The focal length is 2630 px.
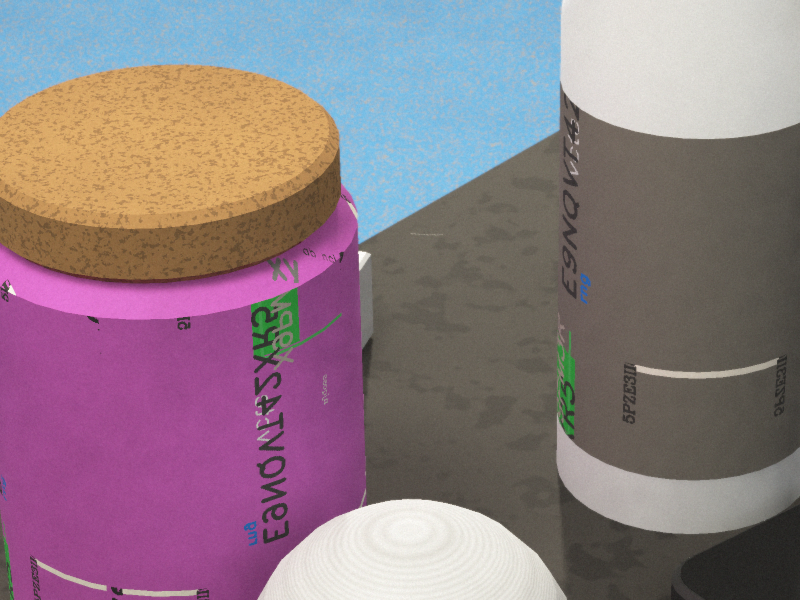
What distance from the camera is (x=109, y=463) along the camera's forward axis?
521 millimetres

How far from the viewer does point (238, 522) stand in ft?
1.738

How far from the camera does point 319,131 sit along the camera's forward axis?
0.528 metres

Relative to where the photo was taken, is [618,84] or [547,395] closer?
[618,84]

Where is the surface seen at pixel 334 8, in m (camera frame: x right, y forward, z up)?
(-0.062, 2.483, 0.276)

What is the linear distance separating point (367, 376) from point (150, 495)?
16.2 cm

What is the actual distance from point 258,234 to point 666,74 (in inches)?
4.12

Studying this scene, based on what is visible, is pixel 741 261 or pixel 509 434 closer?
pixel 741 261

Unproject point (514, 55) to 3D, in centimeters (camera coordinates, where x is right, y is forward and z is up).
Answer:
(10.4, 238.0, 22.2)

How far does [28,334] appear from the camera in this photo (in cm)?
51.5

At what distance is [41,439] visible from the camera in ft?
1.727

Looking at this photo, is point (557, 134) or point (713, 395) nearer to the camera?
point (713, 395)

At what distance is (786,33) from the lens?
55.8cm

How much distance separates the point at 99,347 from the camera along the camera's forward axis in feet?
1.666

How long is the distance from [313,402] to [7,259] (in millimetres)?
67

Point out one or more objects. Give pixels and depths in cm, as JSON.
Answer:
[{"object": "jar", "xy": [174, 334], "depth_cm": 50.5}]

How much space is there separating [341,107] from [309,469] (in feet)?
5.801

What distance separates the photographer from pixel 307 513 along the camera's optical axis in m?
0.539
